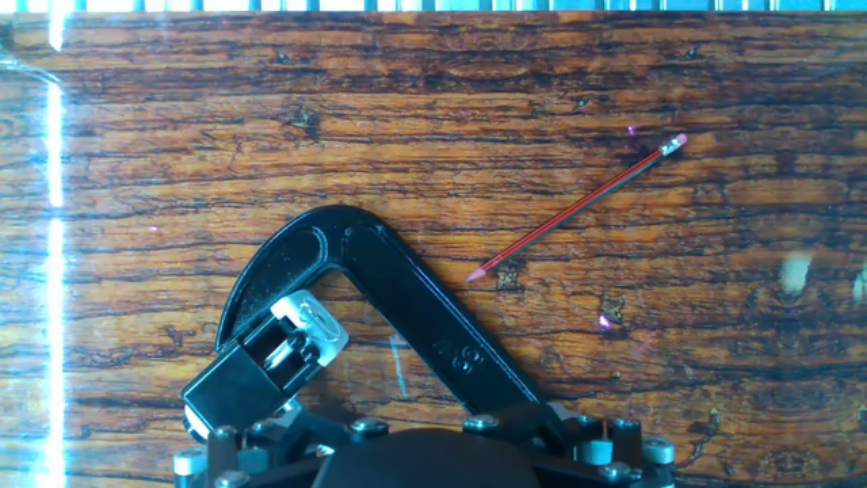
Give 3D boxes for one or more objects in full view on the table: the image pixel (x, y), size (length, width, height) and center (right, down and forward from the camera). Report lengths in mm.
- black metal clamp: [271, 339], [213, 131, 97], [-34, 44, 379] mm

